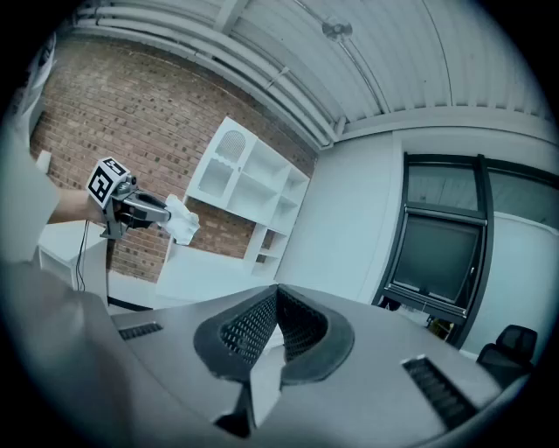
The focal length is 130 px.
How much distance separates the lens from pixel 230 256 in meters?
1.316

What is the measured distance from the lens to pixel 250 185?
126.2cm

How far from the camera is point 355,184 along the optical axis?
1280 millimetres

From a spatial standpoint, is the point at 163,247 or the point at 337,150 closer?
the point at 163,247

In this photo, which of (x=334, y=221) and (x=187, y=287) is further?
(x=334, y=221)

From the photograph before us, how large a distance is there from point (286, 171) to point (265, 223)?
1.767 ft

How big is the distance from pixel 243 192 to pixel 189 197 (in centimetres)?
49.4

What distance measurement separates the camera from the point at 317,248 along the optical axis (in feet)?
4.623

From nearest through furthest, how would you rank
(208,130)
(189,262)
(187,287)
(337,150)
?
(187,287) → (189,262) → (208,130) → (337,150)

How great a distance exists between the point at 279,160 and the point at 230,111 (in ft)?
2.419

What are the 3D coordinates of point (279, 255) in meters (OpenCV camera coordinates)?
(-0.009, 0.343, 1.349)

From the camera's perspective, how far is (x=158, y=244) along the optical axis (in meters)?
0.898

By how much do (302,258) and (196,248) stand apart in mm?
1147

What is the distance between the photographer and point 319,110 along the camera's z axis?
140.2cm

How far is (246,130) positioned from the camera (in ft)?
2.980

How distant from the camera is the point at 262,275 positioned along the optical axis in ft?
4.238

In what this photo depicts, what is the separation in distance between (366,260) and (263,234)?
0.943 m

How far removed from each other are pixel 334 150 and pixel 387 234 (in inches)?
52.74

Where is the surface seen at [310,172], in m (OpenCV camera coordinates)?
(0.442, -0.711, 1.815)

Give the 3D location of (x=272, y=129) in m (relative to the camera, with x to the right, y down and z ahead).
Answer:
(-0.082, -1.088, 1.359)

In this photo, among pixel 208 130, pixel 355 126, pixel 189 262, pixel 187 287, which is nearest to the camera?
pixel 187 287

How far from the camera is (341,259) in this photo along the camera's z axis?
116.5cm

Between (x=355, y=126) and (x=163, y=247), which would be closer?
(x=163, y=247)
